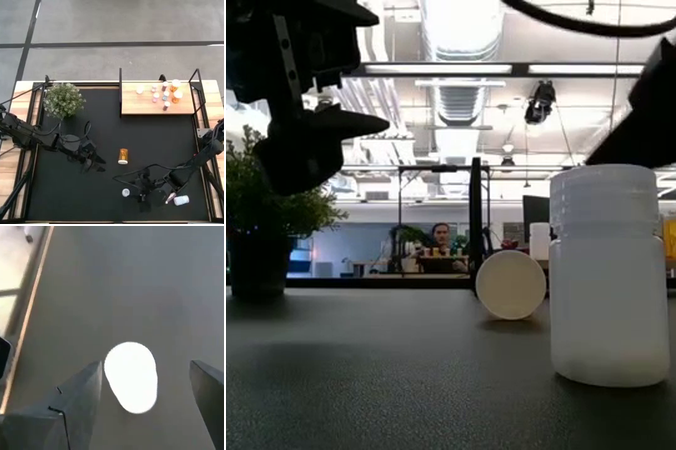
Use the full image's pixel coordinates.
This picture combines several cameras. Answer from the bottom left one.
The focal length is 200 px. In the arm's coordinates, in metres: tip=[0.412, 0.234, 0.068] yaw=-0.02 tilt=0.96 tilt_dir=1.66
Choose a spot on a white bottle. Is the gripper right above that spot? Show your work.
White bottle: at (132, 376)
Spot straight below the gripper: (157, 408)
Offset right in the image ≈ -0.012 m
Offset up in the image ≈ 0.004 m
Image right, in the arm's axes = (cos(yaw), sin(yaw)) = (cos(-0.02), sin(-0.02)) = (1.000, -0.020)
Image up, in the arm's axes = (-sin(yaw), cos(yaw)) = (0.020, 1.000)
Move = offset right × image right + offset up × image up = -0.012 × (1.000, -0.020) + 0.004 × (0.020, 1.000) = (-0.012, 0.004) m
New position = tip + move = (0.412, 0.234) + (-0.012, 0.004) = (0.400, 0.238) m
Length of the move = √((-0.012)² + 0.004²) = 0.013 m
Lined up (within 0.02 m)? 0.013 < 0.02, so yes
